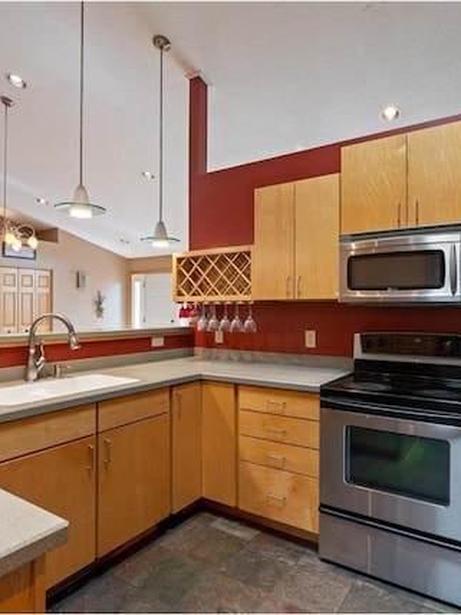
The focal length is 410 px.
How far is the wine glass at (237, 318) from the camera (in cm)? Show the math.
Opposite edges: (237, 304), (236, 332)
Actual span ≈ 19.6 cm
Apparent span = √((237 - 236)² + (332 - 304)²) = 28 px
Distance = focal length · actual span / apparent span = 410 · 19.6 / 28 = 287.0 cm
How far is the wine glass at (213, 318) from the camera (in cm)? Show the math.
Opposite edges: (215, 304), (212, 332)
Actual span ≈ 19.8 cm
Apparent span = √((215 - 212)² + (332 - 304)²) = 28 px
Distance = focal length · actual span / apparent span = 410 · 19.8 / 28 = 289.9 cm
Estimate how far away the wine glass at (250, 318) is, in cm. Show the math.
Opposite edges: (250, 302), (250, 333)
Actual span ≈ 20.7 cm
Apparent span = 333 - 302 = 31 px
Distance = focal length · actual span / apparent span = 410 · 20.7 / 31 = 273.8 cm
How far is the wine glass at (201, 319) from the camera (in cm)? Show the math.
Opposite edges: (204, 305), (200, 331)
Actual span ≈ 19.6 cm
Apparent span = √((204 - 200)² + (331 - 305)²) = 26 px
Distance = focal length · actual span / apparent span = 410 · 19.6 / 26 = 309.1 cm
